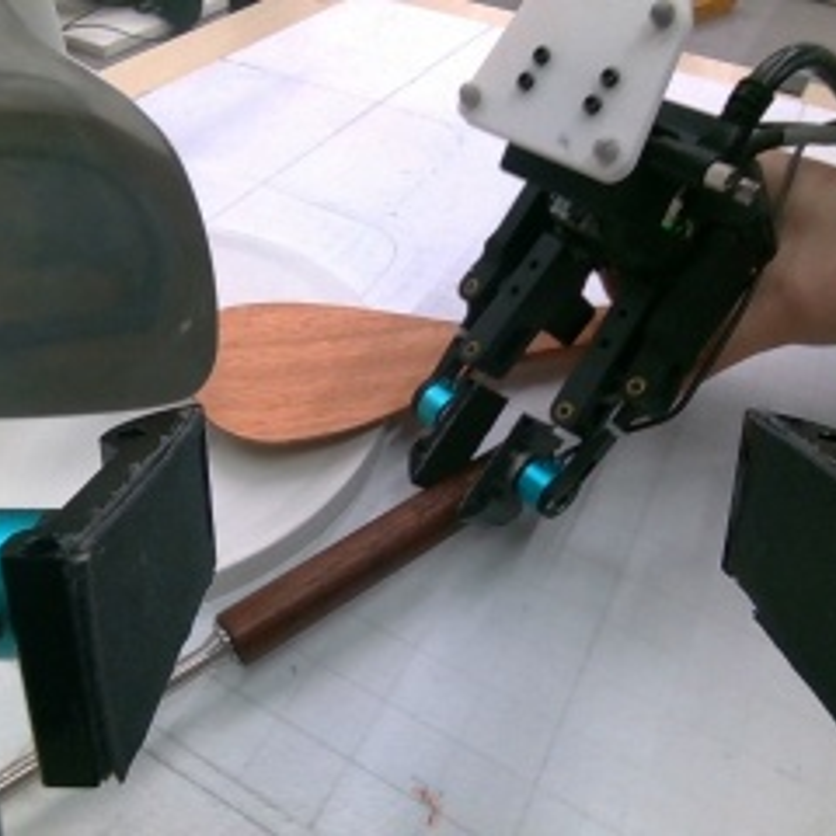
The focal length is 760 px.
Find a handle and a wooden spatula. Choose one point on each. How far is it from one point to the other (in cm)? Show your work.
Handle: pixel (301, 597), depth ≈ 22.5 cm
Wooden spatula: pixel (322, 367), depth ≈ 28.7 cm
Difference in the image plane ≈ 7.2 cm
Depth difference = 28.7 − 22.5 = 6.2 cm
Distance = √(difference in the image plane² + depth difference²) = √(7.2² + 6.2²) = 9.5 cm
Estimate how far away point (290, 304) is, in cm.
30.9
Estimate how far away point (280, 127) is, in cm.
47.1
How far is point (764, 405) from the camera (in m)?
0.320
